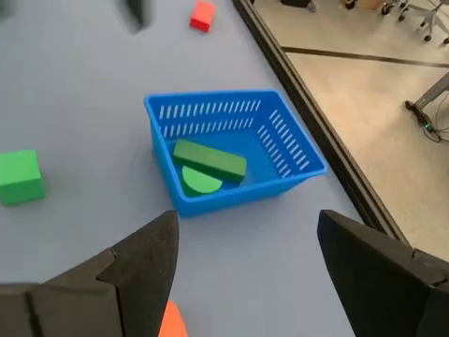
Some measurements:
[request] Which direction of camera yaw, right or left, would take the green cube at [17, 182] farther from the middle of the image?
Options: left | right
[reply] right
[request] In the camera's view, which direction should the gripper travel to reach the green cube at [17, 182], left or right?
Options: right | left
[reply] left
